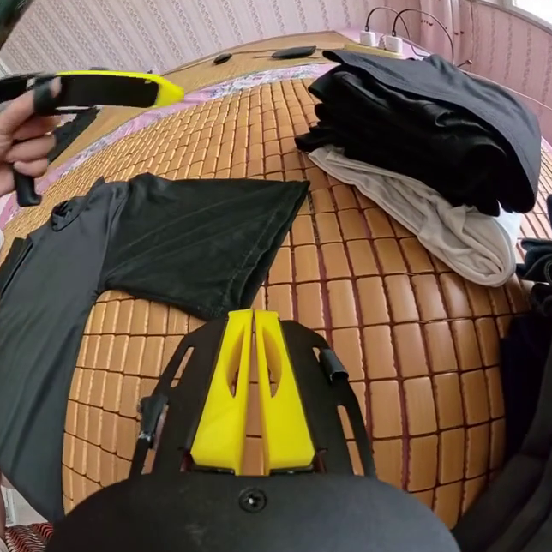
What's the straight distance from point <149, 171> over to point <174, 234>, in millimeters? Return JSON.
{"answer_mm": 190}
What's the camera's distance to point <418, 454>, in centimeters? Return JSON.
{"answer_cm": 10.2}
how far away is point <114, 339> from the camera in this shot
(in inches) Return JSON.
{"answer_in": 7.3}
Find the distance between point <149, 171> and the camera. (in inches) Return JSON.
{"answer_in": 13.2}
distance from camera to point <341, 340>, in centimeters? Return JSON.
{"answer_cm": 14.9}
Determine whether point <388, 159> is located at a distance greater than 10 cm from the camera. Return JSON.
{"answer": true}
